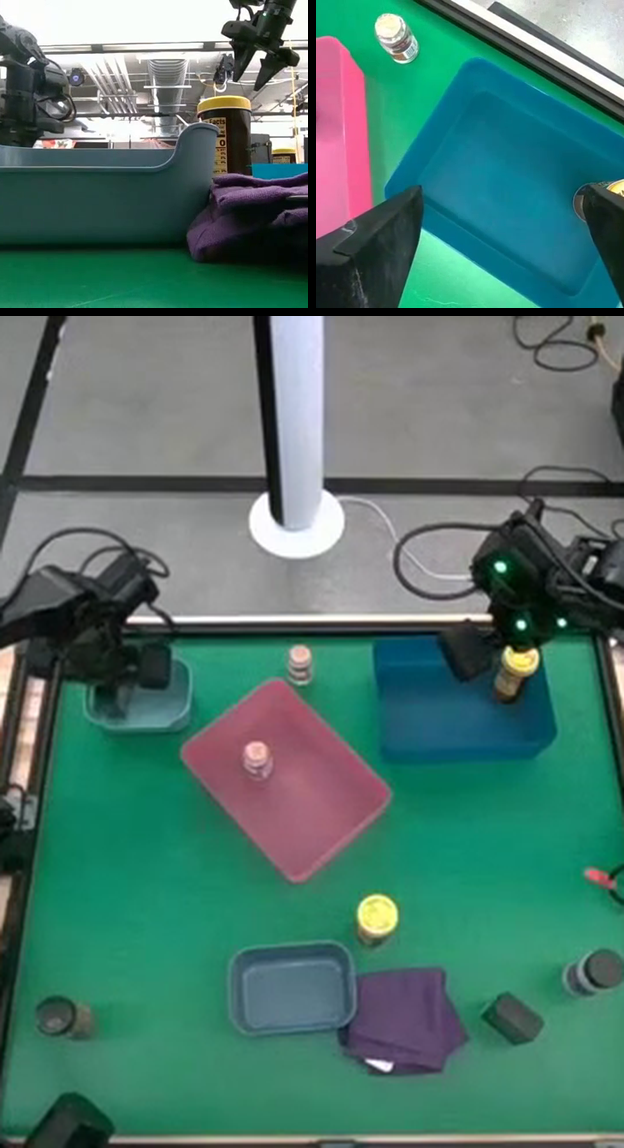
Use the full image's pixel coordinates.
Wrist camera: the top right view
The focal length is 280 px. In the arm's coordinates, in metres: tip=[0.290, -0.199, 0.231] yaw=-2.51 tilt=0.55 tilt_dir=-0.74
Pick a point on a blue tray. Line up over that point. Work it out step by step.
Blue tray: pixel (494, 162)
Going straight down, the gripper lands at: (516, 202)
Error right in the picture ≈ -0.027 m
Error up in the picture ≈ 0.049 m
Picture right, in the arm's axes = (cos(yaw), sin(yaw)) = (cos(-2.51), sin(-2.51)) = (-0.807, -0.590)
Picture up, in the arm's axes = (-sin(yaw), cos(yaw)) = (0.590, -0.807)
Move = error right · picture right + error up · picture up = -0.027 · (-0.807, -0.590) + 0.049 · (0.590, -0.807) = (0.051, -0.024) m
Target = tip + move = (0.290, -0.199) + (0.051, -0.024) = (0.341, -0.223) m
Length of the move = √(0.051² + (-0.024)²) = 0.056 m
Lined up already (within 0.02 m)? 0.056 ≥ 0.02, so no
